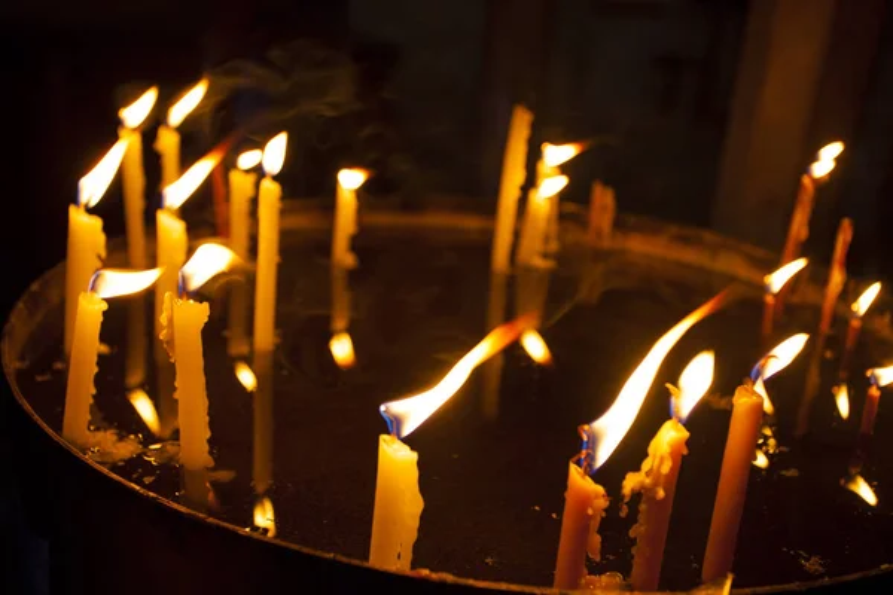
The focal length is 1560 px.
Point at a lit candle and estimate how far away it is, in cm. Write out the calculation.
Pixel: (605, 446)
Edge pixels: (554, 583), (724, 292)
Size in the image = sqrt((724 - 554)**2 + (583 - 292)**2) = 337 px
Real size ~ 13.7 cm
Distance = focal length * real size / size in the image = 1560 * 13.7 / 337 = 63.4 cm
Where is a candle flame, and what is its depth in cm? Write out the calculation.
Pixel: (640, 387)
Edge pixels: (593, 469), (722, 292)
Size in the image = sqrt((722 - 593)**2 + (469 - 292)**2) = 219 px
Real size ~ 9.2 cm
Distance = focal length * real size / size in the image = 1560 * 9.2 / 219 = 65.5 cm
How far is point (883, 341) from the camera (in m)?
0.942
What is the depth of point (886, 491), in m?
0.766
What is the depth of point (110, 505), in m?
0.654
